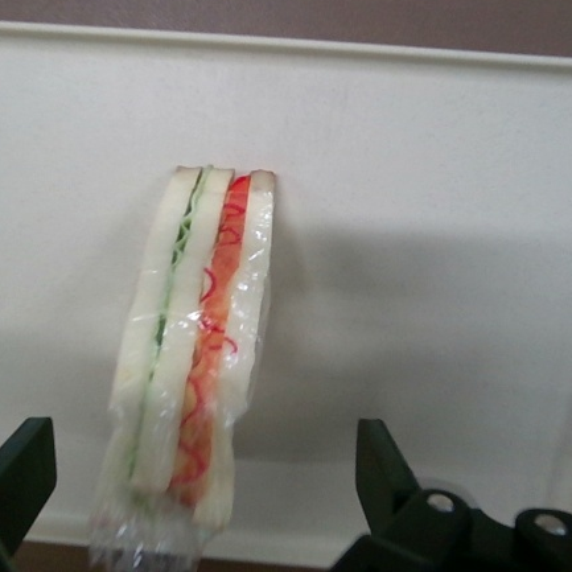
end effector proximity winner the tray near (456, 202) vs the sandwich near (193, 361)	sandwich
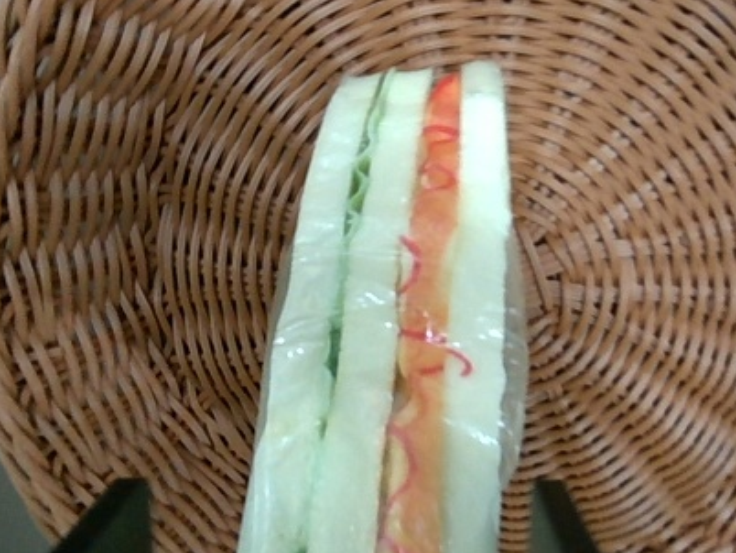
end effector proximity winner the basket near (722, 281) vs the sandwich near (394, 407)	sandwich
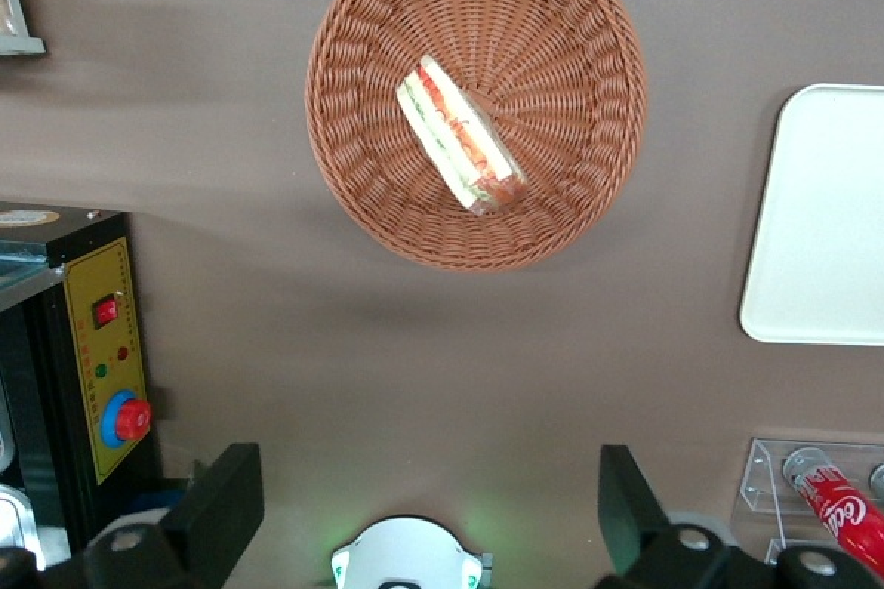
end effector proximity winner the sandwich near (455, 136) vs the round reddish-brown woven basket near (579, 55)	sandwich
